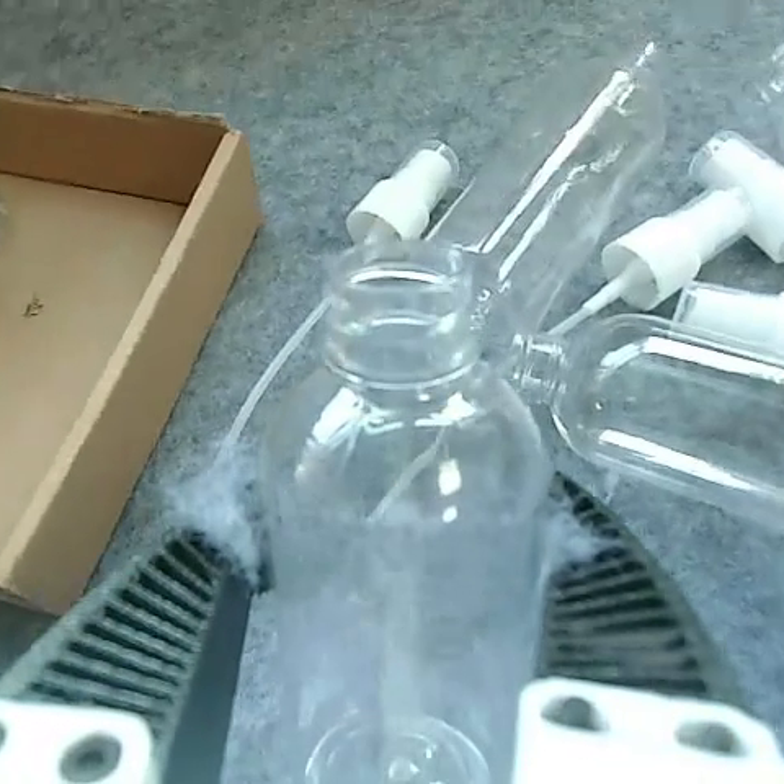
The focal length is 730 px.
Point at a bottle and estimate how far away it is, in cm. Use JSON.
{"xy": [405, 474], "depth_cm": 11.2}
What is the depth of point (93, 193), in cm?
28.8
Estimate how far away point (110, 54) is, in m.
0.329
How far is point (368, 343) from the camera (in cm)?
11.0
